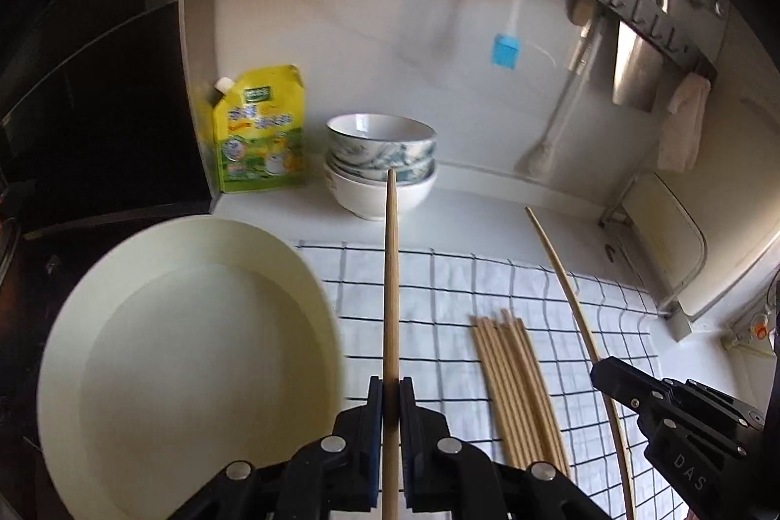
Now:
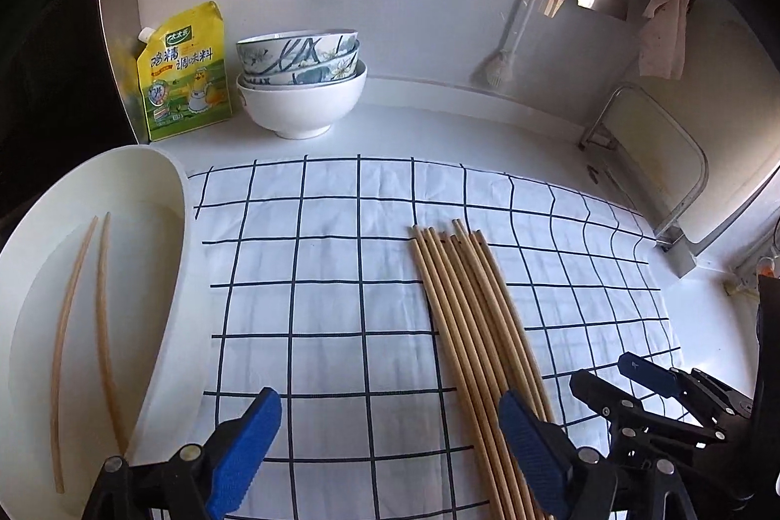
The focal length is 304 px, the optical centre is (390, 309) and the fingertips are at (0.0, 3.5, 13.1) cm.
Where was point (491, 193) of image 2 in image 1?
[531, 286]
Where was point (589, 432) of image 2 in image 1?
[592, 470]
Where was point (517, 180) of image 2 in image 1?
[551, 274]
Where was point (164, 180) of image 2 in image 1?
[277, 262]
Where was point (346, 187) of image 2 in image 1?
[423, 278]
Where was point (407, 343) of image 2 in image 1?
[470, 407]
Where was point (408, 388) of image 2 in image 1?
[471, 438]
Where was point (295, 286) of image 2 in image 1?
[388, 361]
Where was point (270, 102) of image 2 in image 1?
[359, 192]
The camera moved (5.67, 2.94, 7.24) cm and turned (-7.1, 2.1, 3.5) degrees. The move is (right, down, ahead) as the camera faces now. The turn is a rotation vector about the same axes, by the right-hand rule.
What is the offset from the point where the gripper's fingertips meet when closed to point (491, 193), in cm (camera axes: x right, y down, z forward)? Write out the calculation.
Same point in image 1: (531, 286)
Lens distortion: too large to triangulate
Depth by eye ≈ 25.4 cm
Right of the camera ≈ 9.3 cm
Down from the camera ≈ -10.7 cm
Offset = (right, down, depth) − fingertips = (9.3, -10.7, 25.4) − (0.0, 3.5, 13.1) = (9.3, -14.2, 12.3) cm
Between the fingers? no
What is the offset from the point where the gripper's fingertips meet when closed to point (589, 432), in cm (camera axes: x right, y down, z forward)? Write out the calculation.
Same point in image 1: (592, 470)
Lens distortion: too large to triangulate
Depth by eye ≈ 18.5 cm
Right of the camera ≈ 15.5 cm
Down from the camera ≈ 9.5 cm
Offset = (right, down, depth) − fingertips = (15.5, 9.5, 18.5) − (0.0, 3.5, 13.1) = (15.5, 6.0, 5.4) cm
Between the fingers? no
